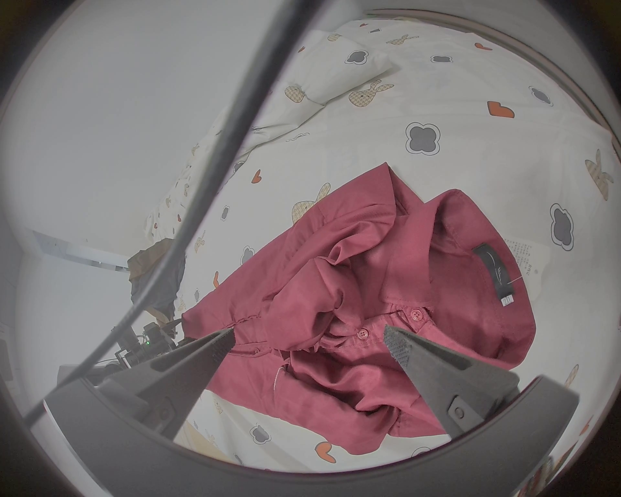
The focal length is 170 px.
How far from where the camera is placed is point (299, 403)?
137 millimetres

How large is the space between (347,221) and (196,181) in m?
0.603

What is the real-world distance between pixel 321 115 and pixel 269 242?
0.905 ft

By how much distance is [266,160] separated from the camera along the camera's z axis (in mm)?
359

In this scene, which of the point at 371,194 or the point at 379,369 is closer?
the point at 379,369

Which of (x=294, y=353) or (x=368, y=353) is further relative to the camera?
(x=294, y=353)

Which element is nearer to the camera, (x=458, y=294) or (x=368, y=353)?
(x=458, y=294)

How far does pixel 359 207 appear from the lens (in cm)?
17.3

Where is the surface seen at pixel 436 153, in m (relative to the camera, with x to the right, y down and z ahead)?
(0.149, -0.112, 0.151)

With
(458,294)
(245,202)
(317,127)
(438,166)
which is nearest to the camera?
(458,294)

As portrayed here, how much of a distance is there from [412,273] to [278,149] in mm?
358

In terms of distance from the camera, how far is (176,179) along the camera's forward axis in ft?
2.572

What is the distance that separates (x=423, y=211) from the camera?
122 millimetres

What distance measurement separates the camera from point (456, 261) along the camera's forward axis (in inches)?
4.94

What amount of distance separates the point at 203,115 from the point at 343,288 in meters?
1.051

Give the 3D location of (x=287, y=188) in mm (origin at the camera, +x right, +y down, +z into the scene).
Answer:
(-41, -110, 293)

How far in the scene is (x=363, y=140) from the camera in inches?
8.50

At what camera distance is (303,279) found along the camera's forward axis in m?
0.141

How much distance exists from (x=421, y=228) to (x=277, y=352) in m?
0.222

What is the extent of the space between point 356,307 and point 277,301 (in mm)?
71

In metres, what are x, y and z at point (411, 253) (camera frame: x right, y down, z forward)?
(0.086, 0.004, 0.129)

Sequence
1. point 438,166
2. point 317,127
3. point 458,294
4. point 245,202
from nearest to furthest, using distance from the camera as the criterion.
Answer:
point 458,294 < point 438,166 < point 317,127 < point 245,202

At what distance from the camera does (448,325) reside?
0.112 metres
